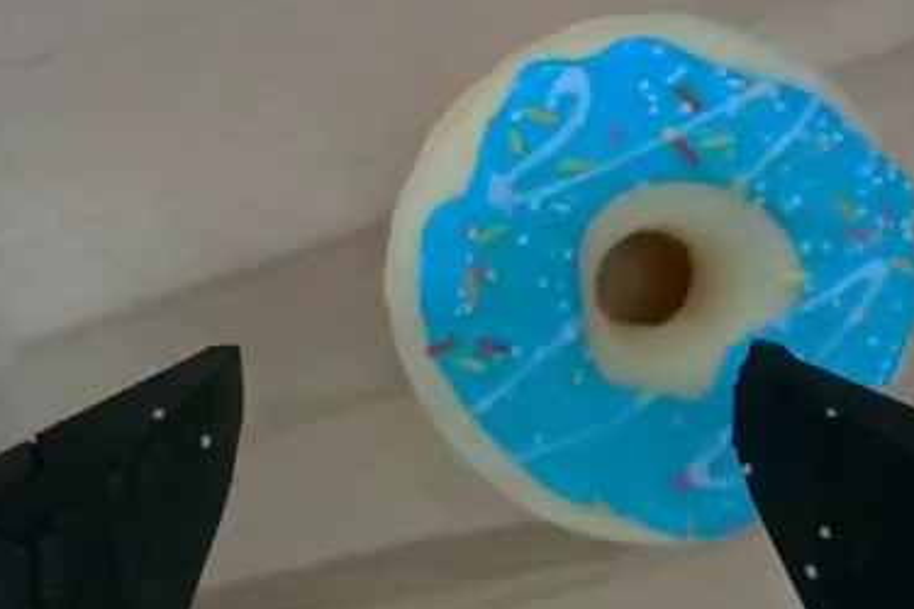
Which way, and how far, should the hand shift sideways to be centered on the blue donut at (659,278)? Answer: That's 3 centimeters right.
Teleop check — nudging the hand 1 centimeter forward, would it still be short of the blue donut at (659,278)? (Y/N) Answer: Y
